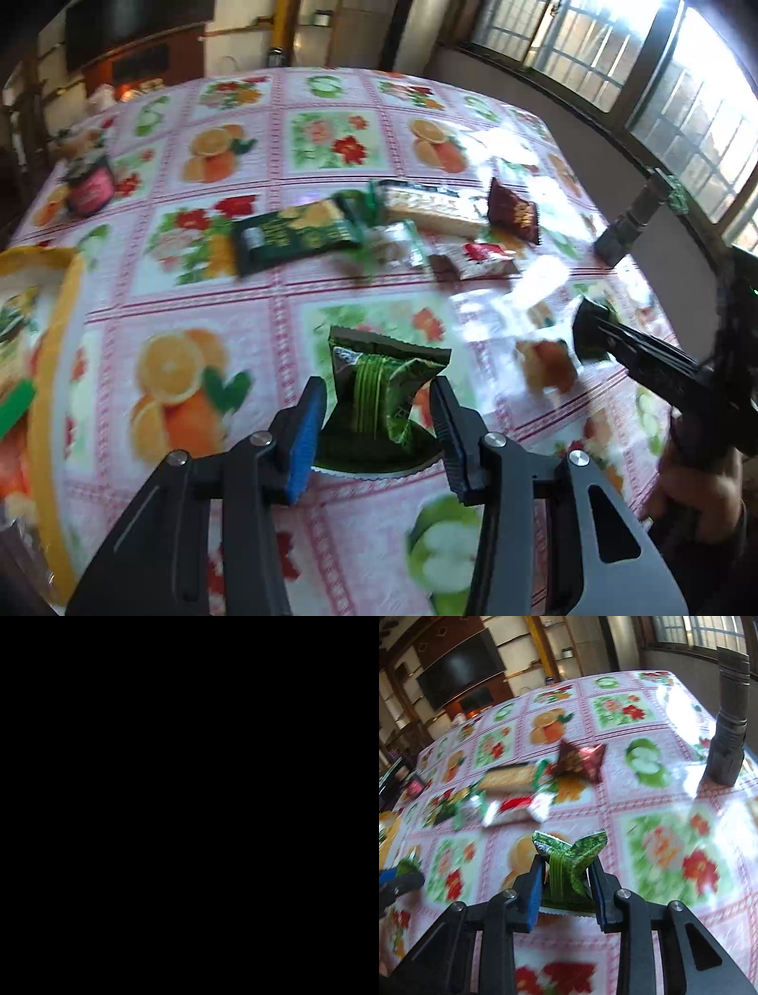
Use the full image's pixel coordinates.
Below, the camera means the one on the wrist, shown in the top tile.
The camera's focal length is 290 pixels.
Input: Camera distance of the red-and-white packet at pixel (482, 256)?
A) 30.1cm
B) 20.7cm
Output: B
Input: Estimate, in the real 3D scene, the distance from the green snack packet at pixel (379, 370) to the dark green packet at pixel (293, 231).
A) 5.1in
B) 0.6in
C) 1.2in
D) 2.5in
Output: A
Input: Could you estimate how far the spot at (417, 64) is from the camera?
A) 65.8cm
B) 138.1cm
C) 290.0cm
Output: B
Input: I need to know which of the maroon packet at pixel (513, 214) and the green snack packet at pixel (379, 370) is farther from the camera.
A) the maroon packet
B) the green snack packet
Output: A
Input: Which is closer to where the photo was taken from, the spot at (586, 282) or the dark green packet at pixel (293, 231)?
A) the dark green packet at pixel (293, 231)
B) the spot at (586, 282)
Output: A
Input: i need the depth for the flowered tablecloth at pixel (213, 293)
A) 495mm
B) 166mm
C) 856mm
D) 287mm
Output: B
